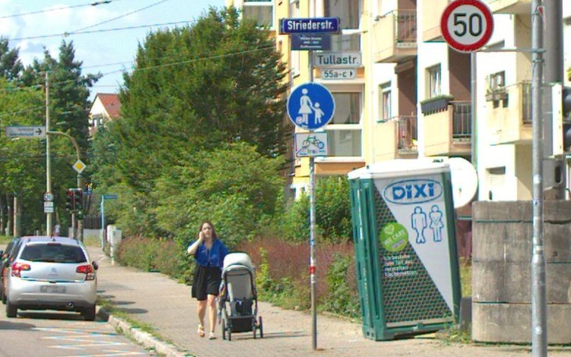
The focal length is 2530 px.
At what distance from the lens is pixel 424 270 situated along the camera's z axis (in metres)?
33.1

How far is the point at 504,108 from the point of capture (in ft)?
193

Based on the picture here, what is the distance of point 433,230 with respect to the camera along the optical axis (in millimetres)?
33104

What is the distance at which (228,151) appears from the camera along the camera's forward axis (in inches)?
3016

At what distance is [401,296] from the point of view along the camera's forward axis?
108 feet

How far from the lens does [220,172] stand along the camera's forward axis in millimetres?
76078

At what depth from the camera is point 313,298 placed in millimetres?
46428
